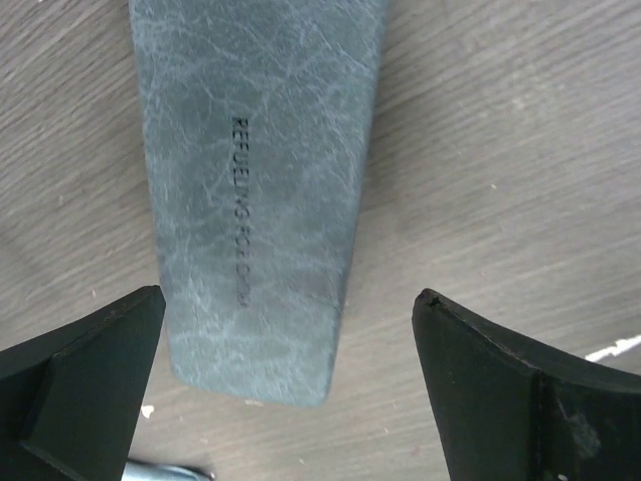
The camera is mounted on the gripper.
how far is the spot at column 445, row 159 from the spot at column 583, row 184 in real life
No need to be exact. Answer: approx. 49 mm
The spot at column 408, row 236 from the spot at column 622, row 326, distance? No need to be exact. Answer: approx. 98 mm
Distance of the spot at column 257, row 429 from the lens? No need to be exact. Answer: approx. 238 mm
